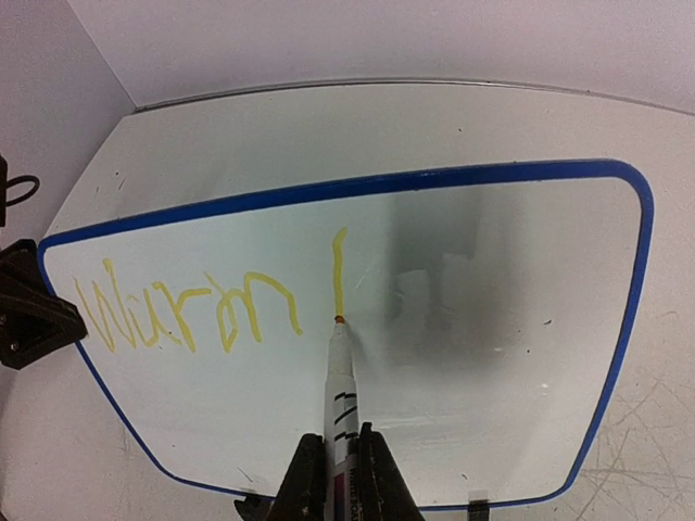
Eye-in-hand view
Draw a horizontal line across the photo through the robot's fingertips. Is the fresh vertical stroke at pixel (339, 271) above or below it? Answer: above
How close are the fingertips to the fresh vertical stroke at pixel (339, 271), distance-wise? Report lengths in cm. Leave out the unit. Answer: 6.4
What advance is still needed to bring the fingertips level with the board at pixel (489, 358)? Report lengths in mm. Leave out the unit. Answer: 49
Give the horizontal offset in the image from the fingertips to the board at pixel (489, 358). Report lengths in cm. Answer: right by 5.9
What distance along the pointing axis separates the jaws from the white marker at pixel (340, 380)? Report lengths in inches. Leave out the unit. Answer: 1.0
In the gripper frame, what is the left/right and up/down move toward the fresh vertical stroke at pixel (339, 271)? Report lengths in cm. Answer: left by 0.3; up by 2.3
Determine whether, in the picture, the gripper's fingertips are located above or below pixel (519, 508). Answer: above
